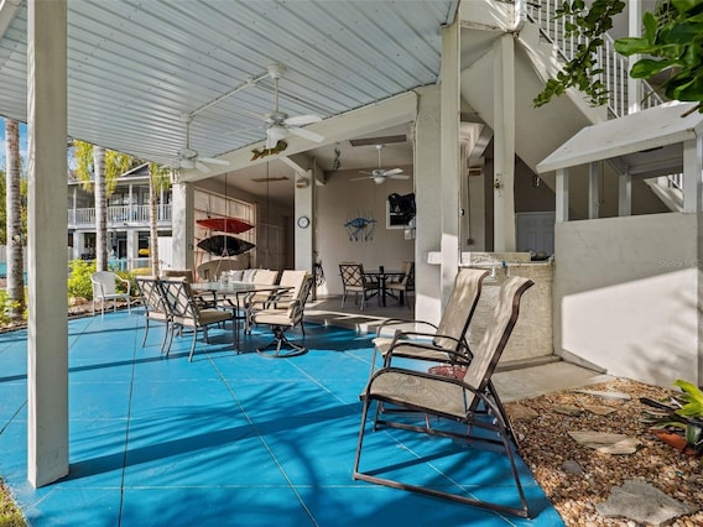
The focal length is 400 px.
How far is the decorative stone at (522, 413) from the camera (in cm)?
305.8
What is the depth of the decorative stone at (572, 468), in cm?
228.7
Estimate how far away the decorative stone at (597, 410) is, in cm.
313.7
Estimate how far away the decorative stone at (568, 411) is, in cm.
311.6
